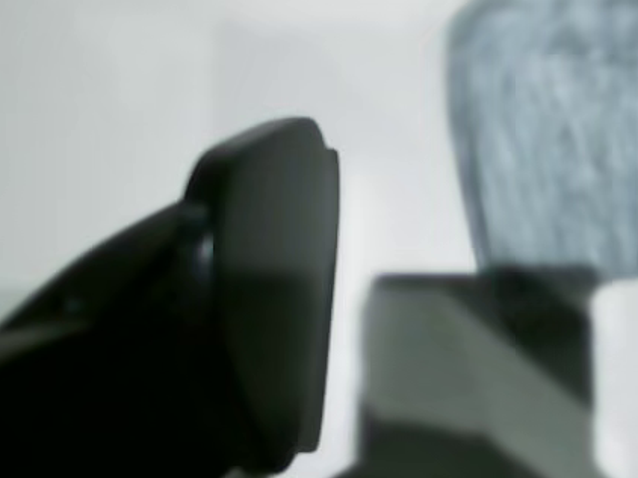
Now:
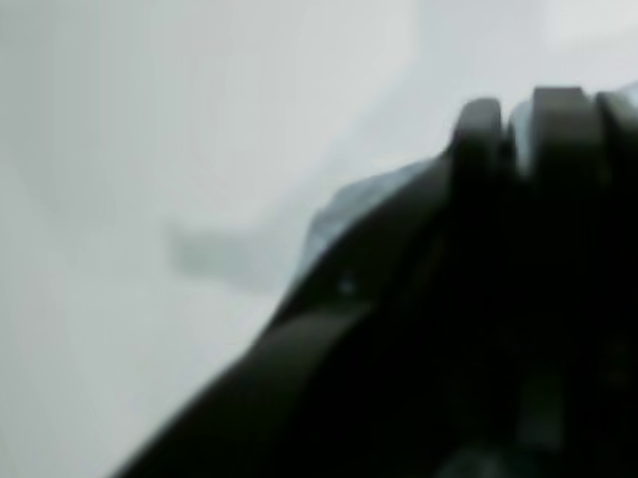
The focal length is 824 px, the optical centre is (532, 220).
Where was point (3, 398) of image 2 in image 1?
out of view
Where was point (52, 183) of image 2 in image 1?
out of view
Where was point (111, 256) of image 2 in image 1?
out of view
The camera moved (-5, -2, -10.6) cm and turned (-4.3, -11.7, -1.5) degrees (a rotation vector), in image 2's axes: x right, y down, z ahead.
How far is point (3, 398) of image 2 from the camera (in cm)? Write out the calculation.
In image 1: out of view, so can't triangulate
Estimated depth: about 25.7 cm
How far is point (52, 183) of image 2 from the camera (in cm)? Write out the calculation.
In image 1: out of view, so can't triangulate
Estimated depth: about 26.0 cm
